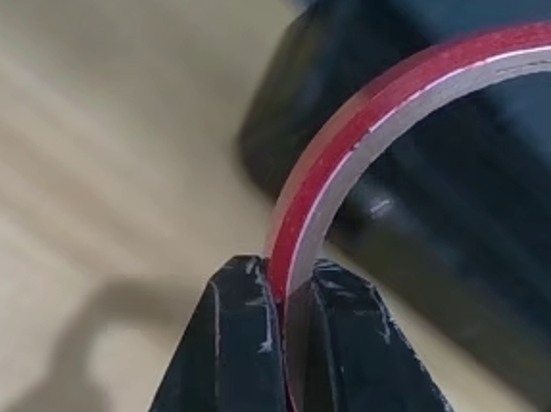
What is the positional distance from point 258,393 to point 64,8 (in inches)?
5.67

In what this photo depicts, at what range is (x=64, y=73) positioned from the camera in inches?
7.66

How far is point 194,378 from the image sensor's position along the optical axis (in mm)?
95

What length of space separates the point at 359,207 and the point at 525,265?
0.062 meters

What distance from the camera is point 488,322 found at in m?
0.239

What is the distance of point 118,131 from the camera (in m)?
0.198

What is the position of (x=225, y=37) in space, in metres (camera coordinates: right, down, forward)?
(-0.016, -0.052, 0.236)

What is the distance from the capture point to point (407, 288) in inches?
9.37

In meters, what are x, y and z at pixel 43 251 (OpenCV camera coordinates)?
(-0.054, 0.010, 0.173)

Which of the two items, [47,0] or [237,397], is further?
[47,0]

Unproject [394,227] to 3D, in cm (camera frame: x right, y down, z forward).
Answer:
(3.3, 0.6, 21.5)

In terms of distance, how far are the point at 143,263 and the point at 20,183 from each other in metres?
0.036

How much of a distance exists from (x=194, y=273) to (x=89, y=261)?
30 mm

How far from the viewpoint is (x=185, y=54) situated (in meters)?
0.222

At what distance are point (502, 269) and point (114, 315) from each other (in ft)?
0.390

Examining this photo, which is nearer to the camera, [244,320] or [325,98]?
[244,320]

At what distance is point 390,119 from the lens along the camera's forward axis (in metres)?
0.116

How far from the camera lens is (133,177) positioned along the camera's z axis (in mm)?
196

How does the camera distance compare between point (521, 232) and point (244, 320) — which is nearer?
point (244, 320)

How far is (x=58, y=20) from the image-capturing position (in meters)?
0.199
